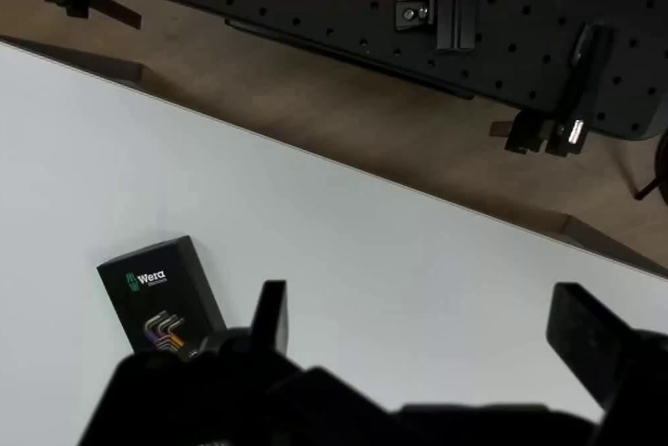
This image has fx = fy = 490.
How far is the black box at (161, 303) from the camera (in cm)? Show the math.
Real span ≈ 10.2 cm
Edge pixels: (120, 320), (208, 285)
Apparent span = sqrt((208 - 120)^2 + (320 - 285)^2) = 95 px
Distance from the camera = focal length * real span / apparent span = 490 * 10.2 / 95 = 52.6 cm
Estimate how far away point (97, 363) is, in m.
0.576
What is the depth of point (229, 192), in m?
0.510
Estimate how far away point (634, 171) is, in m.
1.196
